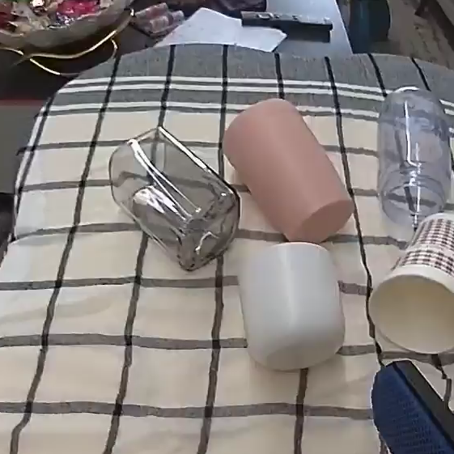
To sit in the horizontal centre of the image, should the paper cup at (422, 301) move right or left?
left
What camera-frame translation would place the paper cup at (422, 301) exactly where the pink cup at (273, 151) is (left/right, up/down, forward/back)? Report lengths in cm. Round it.
9 centimeters to the left, 11 centimeters up, 8 centimeters forward
Across the image, toward the paper cup at (422, 301), which way does the white cup at (291, 304) need to go? Left or right?
right
On the screen, which way vertically is the white cup at (291, 304) from the pink cup at (273, 151)? Up or down?
down
Would the gripper, opening to 3 centimeters, be wide enough for the pink cup at (273, 151)? True or false?
false
